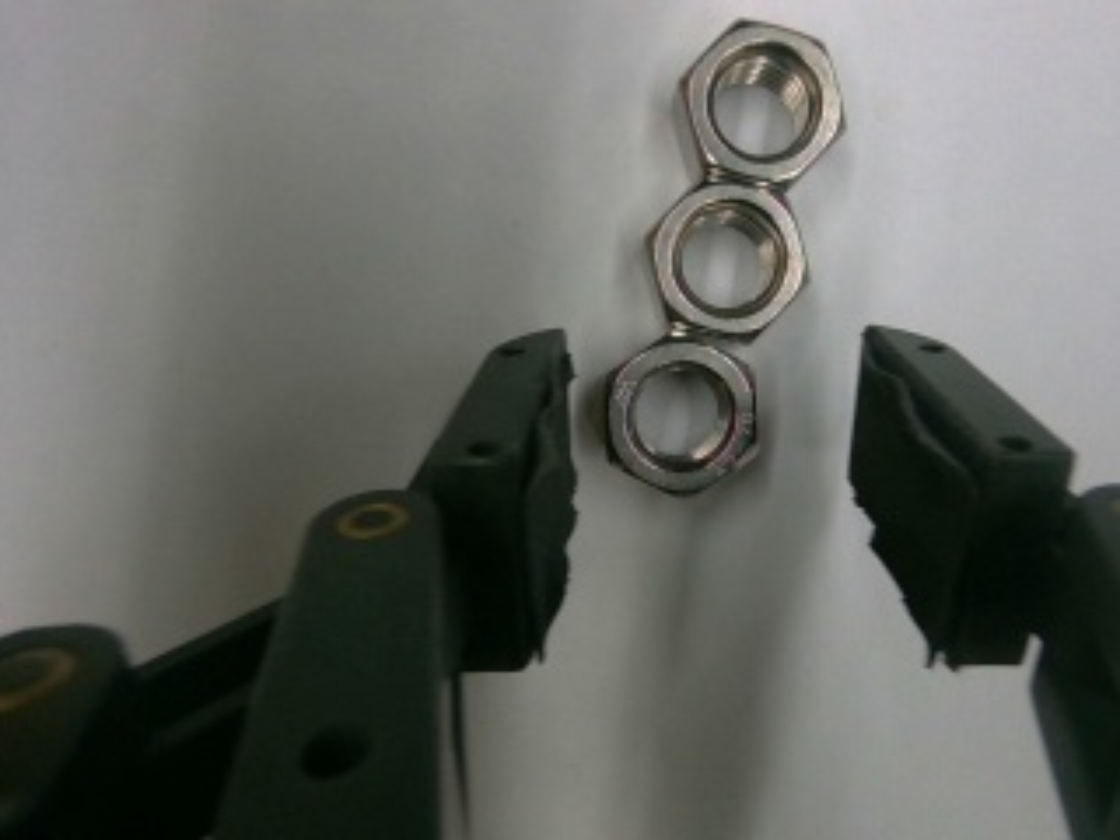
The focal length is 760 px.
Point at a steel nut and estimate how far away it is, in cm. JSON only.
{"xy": [680, 474], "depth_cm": 10.9}
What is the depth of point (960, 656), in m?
0.082
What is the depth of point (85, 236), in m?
0.112
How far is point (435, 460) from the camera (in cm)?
7.5
